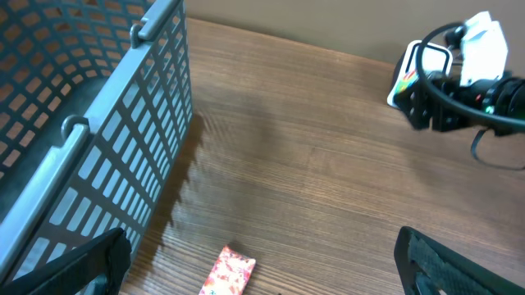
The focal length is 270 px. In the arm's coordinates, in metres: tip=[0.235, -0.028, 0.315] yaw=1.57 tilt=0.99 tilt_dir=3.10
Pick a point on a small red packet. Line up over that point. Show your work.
Small red packet: pixel (226, 281)
Spot straight below the gripper: (246, 288)
Gap right in the image ~ -0.027 m
Gap up in the image ~ 0.006 m
Image right, in the arm's axes = (cos(yaw), sin(yaw)) = (cos(1.57), sin(1.57)) = (0.001, 1.000)
Image up, in the arm's axes = (-sin(yaw), cos(yaw)) = (-1.000, 0.001)
Move = gap right * image right + gap up * image up = -0.027 * (0.001, 1.000) + 0.006 * (-1.000, 0.001) = (-0.006, -0.027) m
Goal = tip + move = (0.235, -0.028) + (-0.006, -0.027) = (0.229, -0.055) m
Length of the move = sqrt((-0.006)**2 + (-0.027)**2) = 0.028 m
Already lined up (within 0.02 m)? 0.028 >= 0.02, so no
